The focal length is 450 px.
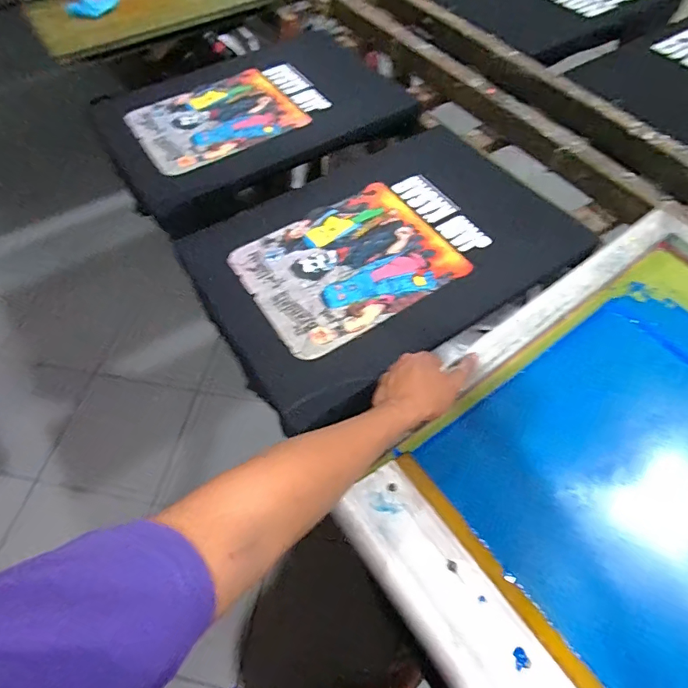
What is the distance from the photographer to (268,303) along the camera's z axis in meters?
0.689

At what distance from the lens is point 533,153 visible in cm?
88.4

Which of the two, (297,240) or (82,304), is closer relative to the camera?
(297,240)

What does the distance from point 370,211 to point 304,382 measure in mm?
341

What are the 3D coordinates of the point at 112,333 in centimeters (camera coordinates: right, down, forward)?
(-93.3, -4.2, 182.4)

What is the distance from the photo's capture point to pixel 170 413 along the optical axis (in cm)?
186.0

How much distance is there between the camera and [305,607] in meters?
1.292

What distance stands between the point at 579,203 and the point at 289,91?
0.658 meters

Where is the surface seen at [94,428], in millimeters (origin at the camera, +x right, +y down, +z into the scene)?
(-933, 317, 1694)

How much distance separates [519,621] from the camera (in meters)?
0.443

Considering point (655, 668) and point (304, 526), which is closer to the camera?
point (304, 526)

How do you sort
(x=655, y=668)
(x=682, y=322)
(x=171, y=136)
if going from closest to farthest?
(x=655, y=668), (x=682, y=322), (x=171, y=136)

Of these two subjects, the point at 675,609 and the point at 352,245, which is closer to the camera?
the point at 675,609

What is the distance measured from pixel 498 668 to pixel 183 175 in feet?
2.957

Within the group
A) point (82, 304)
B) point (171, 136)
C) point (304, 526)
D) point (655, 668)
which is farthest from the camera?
point (82, 304)

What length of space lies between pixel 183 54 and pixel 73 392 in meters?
1.237

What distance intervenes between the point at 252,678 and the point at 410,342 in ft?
3.573

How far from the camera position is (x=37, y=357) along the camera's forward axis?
68.91 inches

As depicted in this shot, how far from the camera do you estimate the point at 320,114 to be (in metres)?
0.974

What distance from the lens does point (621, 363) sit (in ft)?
2.071

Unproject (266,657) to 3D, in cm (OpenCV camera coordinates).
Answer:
(-21.1, 85.2, 123.1)

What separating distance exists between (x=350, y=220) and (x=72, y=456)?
1.442 m

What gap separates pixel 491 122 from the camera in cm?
93.1
